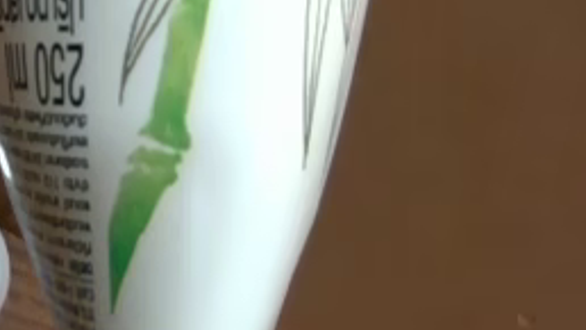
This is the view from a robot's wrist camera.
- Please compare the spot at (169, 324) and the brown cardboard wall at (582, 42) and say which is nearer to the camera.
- The spot at (169, 324).
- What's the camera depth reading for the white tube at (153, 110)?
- Roughly 6.6 centimetres.
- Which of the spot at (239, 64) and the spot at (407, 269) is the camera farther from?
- The spot at (407, 269).
